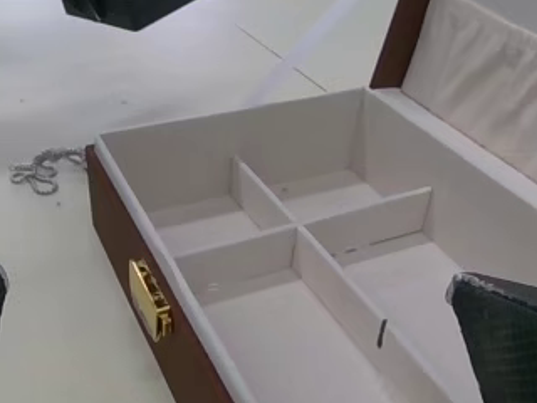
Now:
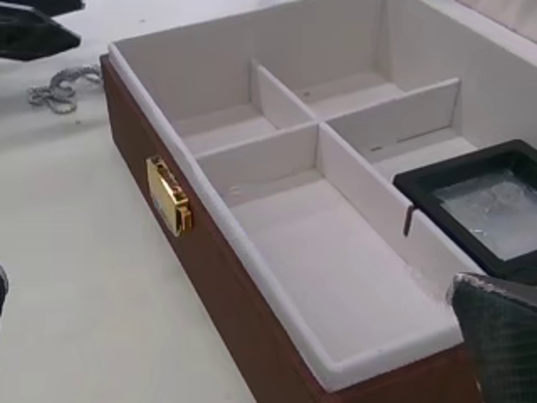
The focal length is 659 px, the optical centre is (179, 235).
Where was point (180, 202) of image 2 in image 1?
[161, 309]
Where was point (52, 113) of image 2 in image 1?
[34, 192]
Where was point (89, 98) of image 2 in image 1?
[71, 180]
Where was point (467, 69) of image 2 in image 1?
[439, 180]
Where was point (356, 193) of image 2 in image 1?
[331, 299]
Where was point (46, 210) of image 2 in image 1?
[23, 297]
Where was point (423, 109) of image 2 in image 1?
[397, 216]
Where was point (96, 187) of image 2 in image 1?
[75, 275]
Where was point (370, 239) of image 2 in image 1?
[343, 346]
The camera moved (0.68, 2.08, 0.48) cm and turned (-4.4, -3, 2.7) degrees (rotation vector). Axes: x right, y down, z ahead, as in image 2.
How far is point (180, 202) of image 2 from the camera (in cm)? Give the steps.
Match in image 1: (161, 309)
Lens distortion: small
Without the rotation = (161, 309) rotated by (4.4, 3, -2.7) degrees = (198, 258)
Disparity in y = 258 - 202 = 56 px
Pixels from centre = 258 - 235 = 23 px
Depth = (focal length * move down - pixels from centre * move ahead) / disparity = (659 * 2.08 - 23 * 0.48) / 56 = (1370.72 - 11.04) / 56 = 1359.68 / 56 = 24.3 cm
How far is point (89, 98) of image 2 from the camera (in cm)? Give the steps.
Match in image 1: (71, 180)
Lens distortion: small
Without the rotation = (71, 180) rotated by (4.4, 3, -2.7) degrees = (102, 134)
Disparity in y = 134 - 98 = 36 px
Pixels from centre = 134 - 235 = -101 px
Depth = (focal length * move down - pixels from centre * move ahead) / disparity = (659 * 2.08 - (-101) * 0.48) / 36 = (1370.72 - (-48.48)) / 36 = 1419.2 / 36 = 39.4 cm
